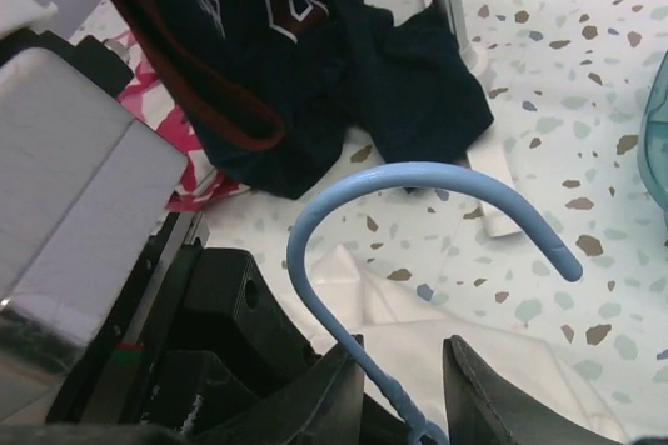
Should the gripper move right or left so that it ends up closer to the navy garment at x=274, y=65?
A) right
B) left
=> B
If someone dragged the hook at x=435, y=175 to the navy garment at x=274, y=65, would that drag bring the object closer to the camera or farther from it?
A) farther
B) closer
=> A
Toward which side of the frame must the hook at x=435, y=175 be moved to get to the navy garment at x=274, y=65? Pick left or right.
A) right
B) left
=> B
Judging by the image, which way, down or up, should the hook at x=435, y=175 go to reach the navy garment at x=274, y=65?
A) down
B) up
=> B
